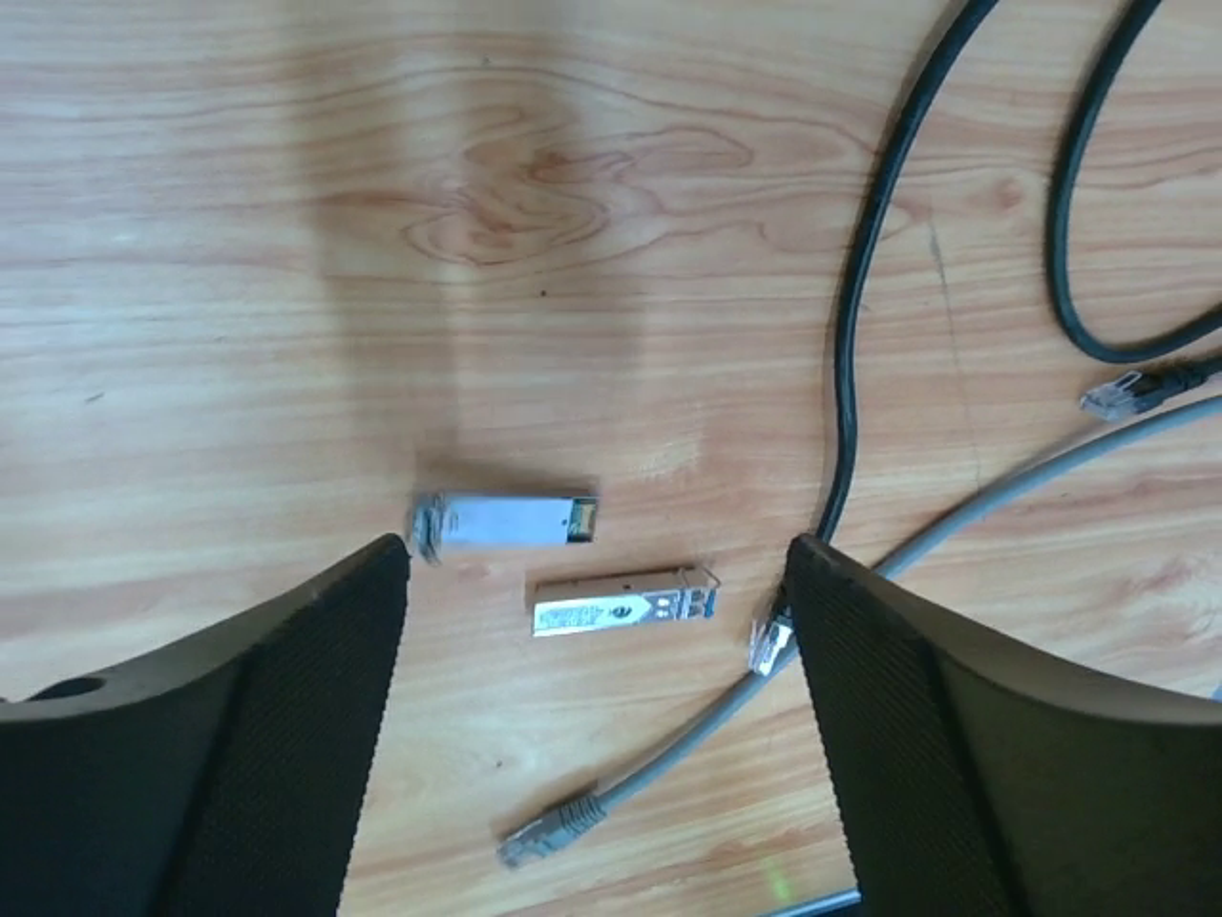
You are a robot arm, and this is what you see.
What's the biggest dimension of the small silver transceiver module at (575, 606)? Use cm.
5.8
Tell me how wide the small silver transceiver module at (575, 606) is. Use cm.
1.6
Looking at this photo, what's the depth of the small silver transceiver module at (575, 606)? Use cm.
22.2
